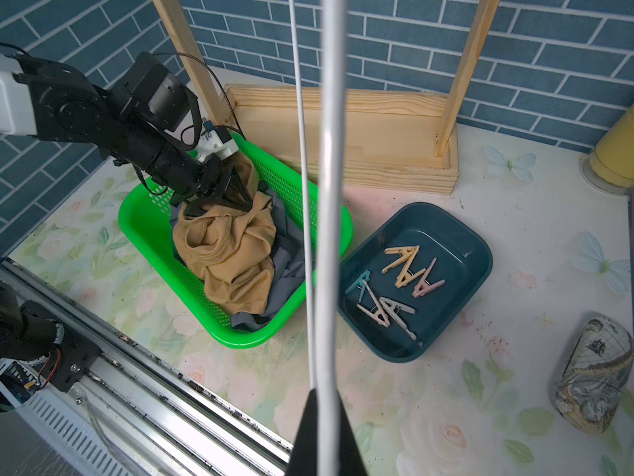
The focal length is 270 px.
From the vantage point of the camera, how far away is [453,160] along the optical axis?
521 mm

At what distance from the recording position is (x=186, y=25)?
50.8 centimetres

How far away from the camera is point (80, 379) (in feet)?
1.416

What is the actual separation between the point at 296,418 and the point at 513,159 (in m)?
0.634

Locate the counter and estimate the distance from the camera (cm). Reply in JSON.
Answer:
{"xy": [387, 391], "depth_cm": 38.3}

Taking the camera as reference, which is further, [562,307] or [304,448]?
[562,307]

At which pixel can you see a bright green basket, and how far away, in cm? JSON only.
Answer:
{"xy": [130, 221], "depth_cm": 46.3}

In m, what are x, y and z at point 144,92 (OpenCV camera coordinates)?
(-0.199, -0.156, 0.315)

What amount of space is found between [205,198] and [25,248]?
497 mm

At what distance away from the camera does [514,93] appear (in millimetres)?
562

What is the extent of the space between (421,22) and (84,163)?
33.99 inches

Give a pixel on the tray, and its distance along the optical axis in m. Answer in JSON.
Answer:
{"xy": [465, 264], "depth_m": 0.461}

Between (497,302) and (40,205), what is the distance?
3.282 ft

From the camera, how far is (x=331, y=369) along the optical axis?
0.073 m

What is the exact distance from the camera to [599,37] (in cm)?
45.3

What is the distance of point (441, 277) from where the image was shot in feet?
1.501

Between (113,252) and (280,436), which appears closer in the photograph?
(280,436)

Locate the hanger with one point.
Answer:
(388, 173)

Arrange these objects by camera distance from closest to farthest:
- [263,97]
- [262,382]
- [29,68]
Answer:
1. [29,68]
2. [262,382]
3. [263,97]

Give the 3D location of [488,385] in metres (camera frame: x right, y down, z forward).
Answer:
(0.246, 0.197, 0.376)

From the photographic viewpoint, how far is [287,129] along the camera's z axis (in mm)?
682

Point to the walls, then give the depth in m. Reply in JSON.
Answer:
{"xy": [551, 61], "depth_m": 0.499}
